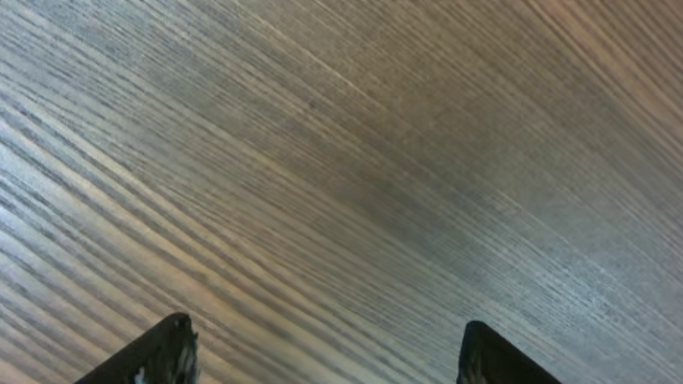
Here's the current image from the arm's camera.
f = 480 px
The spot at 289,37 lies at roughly 14.7 centimeters from the camera.
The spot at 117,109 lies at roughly 14.5 centimeters from the camera.
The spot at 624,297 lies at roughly 19.4 centimeters from the camera.
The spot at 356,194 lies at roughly 16.4 centimeters from the camera.
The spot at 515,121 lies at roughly 16.6 centimeters from the camera.
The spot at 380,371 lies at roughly 18.5 centimeters from the camera.
